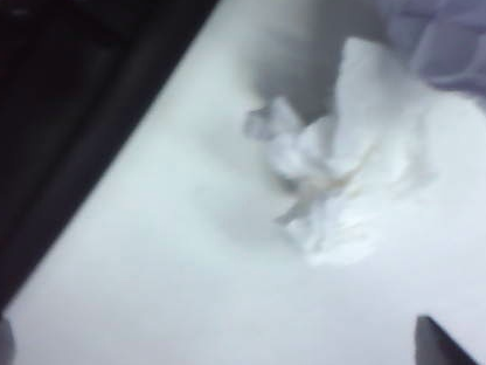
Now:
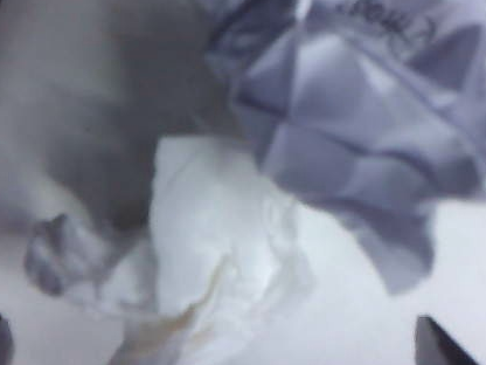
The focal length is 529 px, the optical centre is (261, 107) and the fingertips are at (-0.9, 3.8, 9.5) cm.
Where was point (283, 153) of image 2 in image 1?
[429, 46]
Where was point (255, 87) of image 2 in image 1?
[413, 3]
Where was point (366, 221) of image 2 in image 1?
[482, 93]
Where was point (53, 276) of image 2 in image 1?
[266, 131]
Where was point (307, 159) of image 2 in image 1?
[445, 46]
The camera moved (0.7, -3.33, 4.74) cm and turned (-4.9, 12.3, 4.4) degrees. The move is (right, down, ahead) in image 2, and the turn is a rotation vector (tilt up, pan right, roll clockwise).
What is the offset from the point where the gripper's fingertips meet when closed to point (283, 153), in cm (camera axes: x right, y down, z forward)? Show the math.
Match in image 1: (429, 46)
Lens distortion: small
Corrected for the turn = (429, 46) rotated by (4.9, -12.3, -4.4) degrees = (305, -5)
Shift in y = -5 - 153 = -158 px
Pixels from centre = -5 - 107 = -112 px
Depth = (focal length * move down - pixels from centre * move ahead) / shift = (529 * (-3.33) - (-112) * 4.74) / (-158) = (-1761.57 - (-530.88)) / (-158) = -1230.69 / (-158) = 7.8 cm
Right of the camera = (x - centre x) * depth / focal length = (283 - 261) * 7.8 / 529 = 0.3 cm
Down from the camera = (y - centre y) * depth / focal length = (153 - 107) * 7.8 / 529 = 0.7 cm
From the fingertips = (right, down, depth) - fingertips = (0.3, 0.7, 7.8) - (-0.9, 3.8, 9.5) = (1.2, -3.1, -1.7) cm
Would closing now pinch that exact spot? no
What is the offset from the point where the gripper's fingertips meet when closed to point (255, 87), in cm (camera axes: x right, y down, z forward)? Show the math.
Match in image 1: (413, 3)
Lens distortion: small
Corrected for the turn = (413, 3) rotated by (4.9, -12.3, -4.4) degrees = (288, -47)
Shift in y = -47 - 87 = -134 px
Pixels from centre = -47 - 107 = -154 px
Depth = (focal length * move down - pixels from centre * move ahead) / shift = (529 * (-3.33) - (-154) * 4.74) / (-134) = (-1761.57 - (-729.96)) / (-134) = -1031.61 / (-134) = 7.7 cm
Right of the camera = (x - centre x) * depth / focal length = (255 - 261) * 7.7 / 529 = -0.1 cm
Down from the camera = (y - centre y) * depth / focal length = (87 - 107) * 7.7 / 529 = -0.3 cm
From the fingertips = (right, down, depth) - fingertips = (-0.1, -0.3, 7.7) - (-0.9, 3.8, 9.5) = (0.8, -4.1, -1.8) cm
Would closing now pinch that exact spot? no
